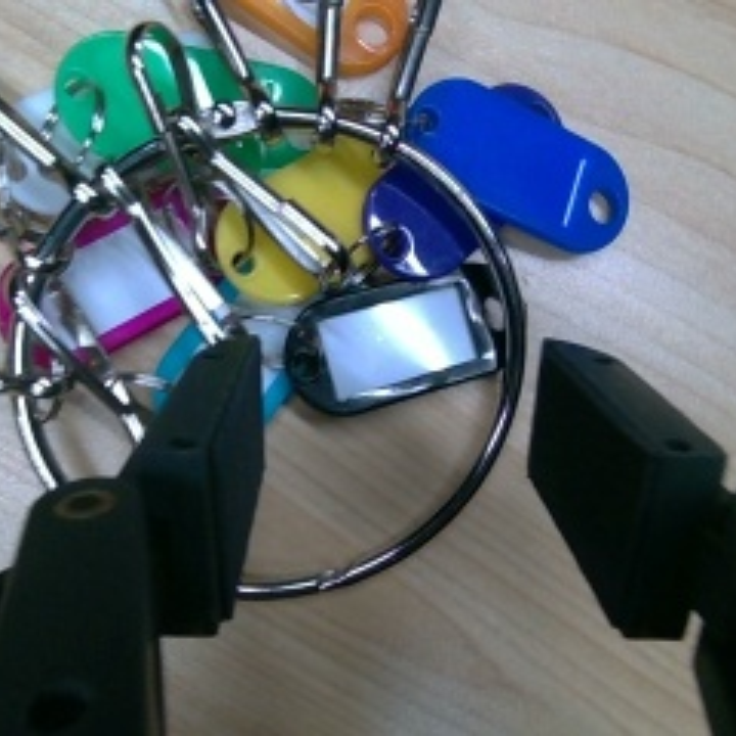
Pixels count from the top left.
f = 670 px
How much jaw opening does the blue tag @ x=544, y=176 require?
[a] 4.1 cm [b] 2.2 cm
b
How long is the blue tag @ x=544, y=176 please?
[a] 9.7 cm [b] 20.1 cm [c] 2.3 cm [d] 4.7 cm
d
